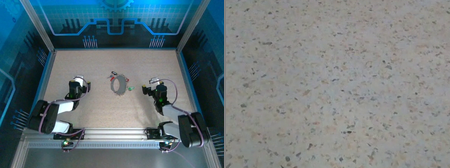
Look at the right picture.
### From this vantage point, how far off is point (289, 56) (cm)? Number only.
23.8

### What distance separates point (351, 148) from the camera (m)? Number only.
0.192

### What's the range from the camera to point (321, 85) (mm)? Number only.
222

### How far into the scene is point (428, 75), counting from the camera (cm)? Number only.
23.5

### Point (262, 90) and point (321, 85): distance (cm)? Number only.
4.1

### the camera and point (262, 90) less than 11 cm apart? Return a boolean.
false

